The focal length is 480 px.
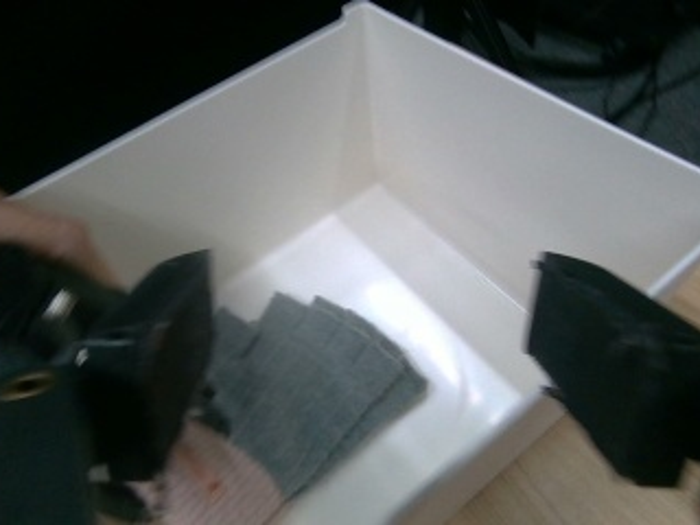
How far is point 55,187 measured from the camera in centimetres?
22.0

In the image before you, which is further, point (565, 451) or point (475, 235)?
point (475, 235)

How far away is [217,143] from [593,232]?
0.658 ft

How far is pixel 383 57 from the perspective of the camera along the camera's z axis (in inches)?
11.08

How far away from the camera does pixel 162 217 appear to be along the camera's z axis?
269 millimetres

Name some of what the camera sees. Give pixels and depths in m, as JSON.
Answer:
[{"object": "bin wall", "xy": [519, 165], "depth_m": 0.249}]

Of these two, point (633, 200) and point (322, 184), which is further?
point (322, 184)

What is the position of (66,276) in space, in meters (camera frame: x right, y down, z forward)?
(-0.091, 0.005, 0.146)

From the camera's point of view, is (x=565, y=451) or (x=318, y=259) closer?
(x=565, y=451)

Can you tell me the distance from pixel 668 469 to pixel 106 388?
8.5 centimetres

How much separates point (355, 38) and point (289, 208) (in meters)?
0.118

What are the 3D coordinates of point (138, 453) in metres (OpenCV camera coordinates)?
(-0.032, 0.029, 0.070)

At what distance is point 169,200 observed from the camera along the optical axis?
0.265m

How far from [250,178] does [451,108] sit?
4.96 inches

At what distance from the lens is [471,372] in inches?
11.23

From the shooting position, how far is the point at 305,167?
319 millimetres

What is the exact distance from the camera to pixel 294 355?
28.2 cm

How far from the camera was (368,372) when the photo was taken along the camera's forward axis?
0.273m
